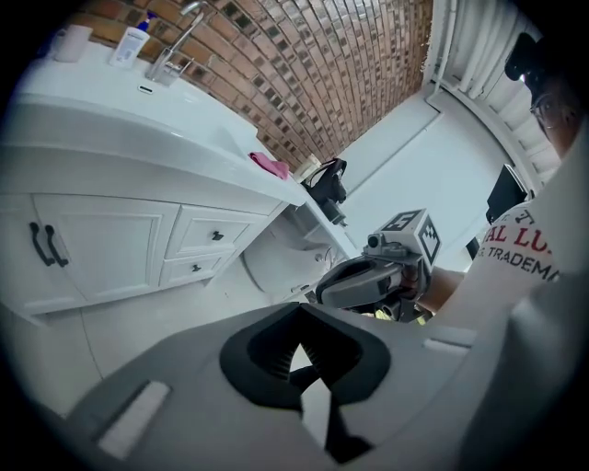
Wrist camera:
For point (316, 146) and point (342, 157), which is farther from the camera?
Point (342, 157), it's more distant.
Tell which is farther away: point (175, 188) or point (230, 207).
That's point (230, 207).
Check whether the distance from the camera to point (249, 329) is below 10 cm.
yep
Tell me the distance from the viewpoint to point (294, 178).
Roughly 89.9 cm from the viewpoint.
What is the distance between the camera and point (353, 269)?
Estimated at 18.4 cm.
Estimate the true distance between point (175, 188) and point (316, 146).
Straight line: 128.1 cm.
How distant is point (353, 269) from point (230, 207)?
Approximately 34.6 cm.
